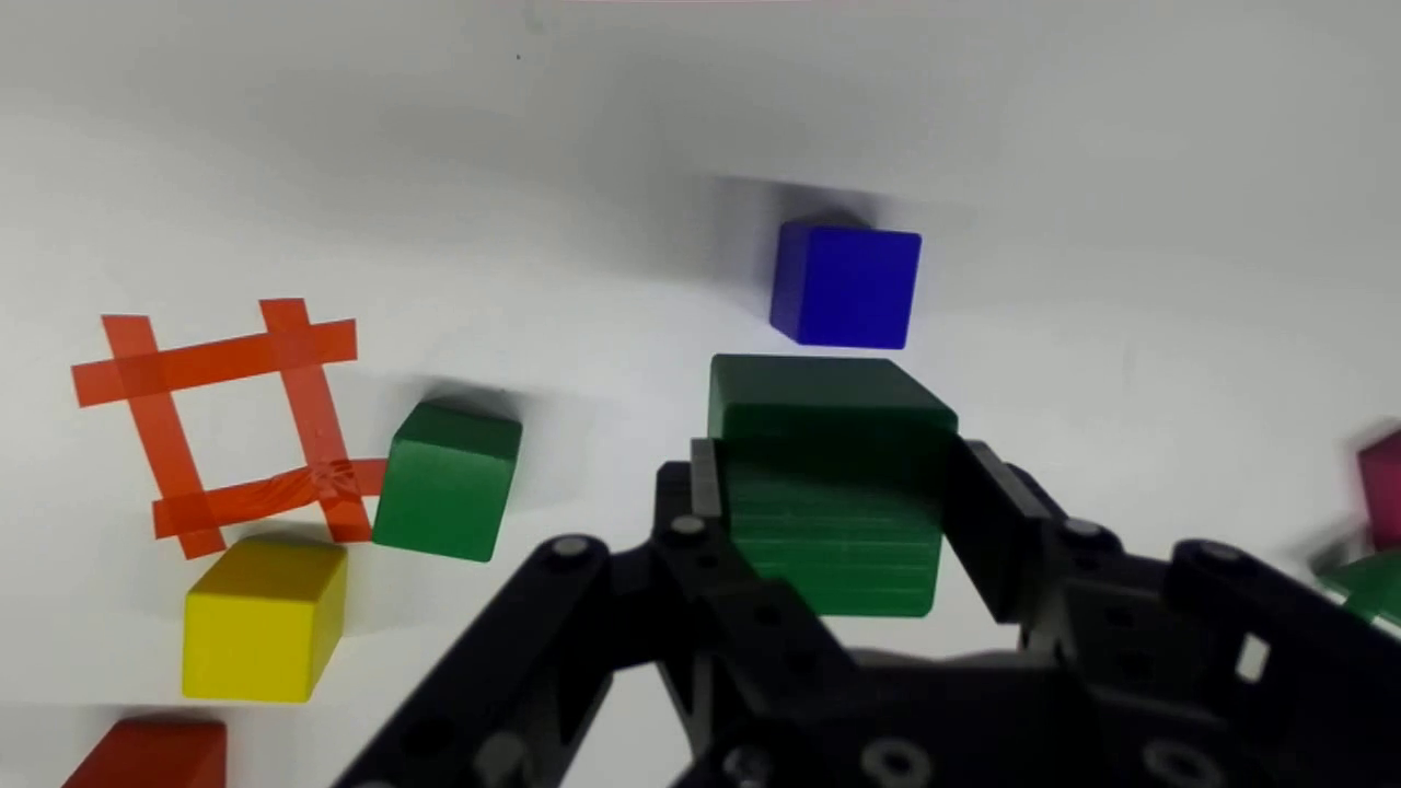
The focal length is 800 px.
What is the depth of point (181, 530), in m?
0.36
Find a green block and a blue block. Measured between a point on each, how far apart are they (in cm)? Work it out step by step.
Green block: pixel (454, 447), depth: about 31.9 cm
Blue block: pixel (844, 275), depth: about 31.9 cm
Difference in the image plane: about 16.9 cm
Depth difference = 31.9 - 31.9 = 0.0 cm
Distance = sqrt(difference in the image plane^2 + depth difference^2) = sqrt(16.9^2 + 0.0^2) = 16.9 cm
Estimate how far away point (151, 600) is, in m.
0.37
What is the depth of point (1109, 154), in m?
0.38
